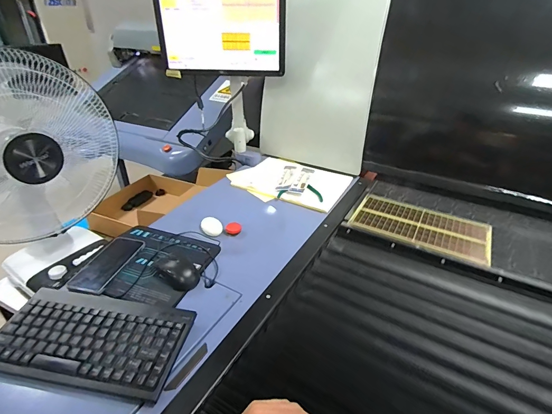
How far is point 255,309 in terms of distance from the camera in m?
0.596

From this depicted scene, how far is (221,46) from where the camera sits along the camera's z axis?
3.196 ft

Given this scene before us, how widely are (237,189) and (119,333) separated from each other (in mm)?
531

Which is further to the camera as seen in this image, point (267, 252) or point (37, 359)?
point (267, 252)

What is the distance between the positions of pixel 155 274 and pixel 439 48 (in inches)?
57.89

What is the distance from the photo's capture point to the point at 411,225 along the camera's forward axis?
0.841 metres

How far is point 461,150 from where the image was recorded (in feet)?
5.087

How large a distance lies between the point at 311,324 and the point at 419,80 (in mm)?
1388

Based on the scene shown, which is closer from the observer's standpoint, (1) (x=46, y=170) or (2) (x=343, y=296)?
(2) (x=343, y=296)

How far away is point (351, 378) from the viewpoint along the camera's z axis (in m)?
0.548

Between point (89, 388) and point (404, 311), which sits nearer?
point (89, 388)

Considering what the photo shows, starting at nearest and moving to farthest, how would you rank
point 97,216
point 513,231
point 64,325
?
point 64,325 → point 513,231 → point 97,216

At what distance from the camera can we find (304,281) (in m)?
0.667

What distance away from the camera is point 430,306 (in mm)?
600

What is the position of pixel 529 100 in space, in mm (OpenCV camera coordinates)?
(1002, -420, 1293)

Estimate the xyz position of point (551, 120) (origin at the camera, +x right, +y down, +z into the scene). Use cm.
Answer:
(105.4, -33.1, 125.3)

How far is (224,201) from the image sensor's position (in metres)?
0.908

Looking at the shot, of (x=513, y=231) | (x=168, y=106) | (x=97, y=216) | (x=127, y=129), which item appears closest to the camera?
(x=513, y=231)

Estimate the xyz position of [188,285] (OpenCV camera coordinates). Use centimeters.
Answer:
(-17.0, 15.3, 63.5)

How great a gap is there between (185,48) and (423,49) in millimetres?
1052

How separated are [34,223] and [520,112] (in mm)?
1788

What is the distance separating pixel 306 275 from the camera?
0.682 meters

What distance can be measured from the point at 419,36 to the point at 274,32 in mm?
837
